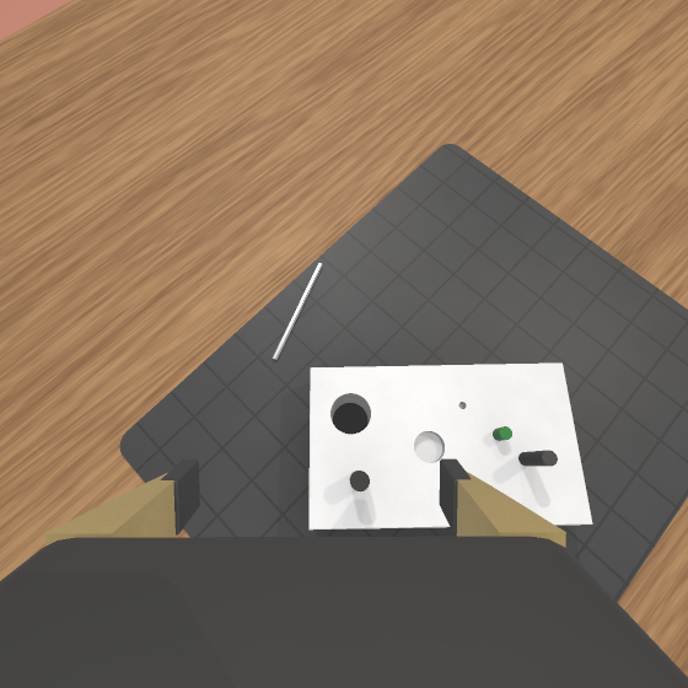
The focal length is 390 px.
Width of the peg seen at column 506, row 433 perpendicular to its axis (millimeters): 7
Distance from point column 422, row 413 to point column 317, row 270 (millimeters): 129
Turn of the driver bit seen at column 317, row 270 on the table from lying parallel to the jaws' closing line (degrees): 67
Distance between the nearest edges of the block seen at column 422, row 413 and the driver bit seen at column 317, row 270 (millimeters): 29
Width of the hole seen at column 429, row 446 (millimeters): 17
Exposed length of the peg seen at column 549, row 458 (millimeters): 27
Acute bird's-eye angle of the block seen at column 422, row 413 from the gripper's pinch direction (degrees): 1
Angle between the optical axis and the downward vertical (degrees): 17
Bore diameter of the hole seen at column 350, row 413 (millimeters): 23
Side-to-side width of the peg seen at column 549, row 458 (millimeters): 7
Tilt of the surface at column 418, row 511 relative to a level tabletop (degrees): 0
